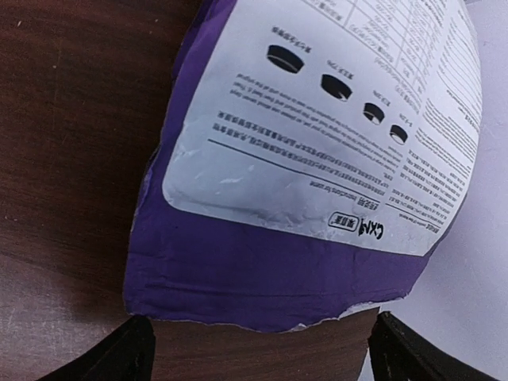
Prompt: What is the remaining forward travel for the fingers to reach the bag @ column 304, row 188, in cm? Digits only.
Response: 5.9

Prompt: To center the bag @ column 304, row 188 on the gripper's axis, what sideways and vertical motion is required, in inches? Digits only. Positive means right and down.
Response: [0.8, -1.3]

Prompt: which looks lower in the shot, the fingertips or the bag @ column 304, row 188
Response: the fingertips

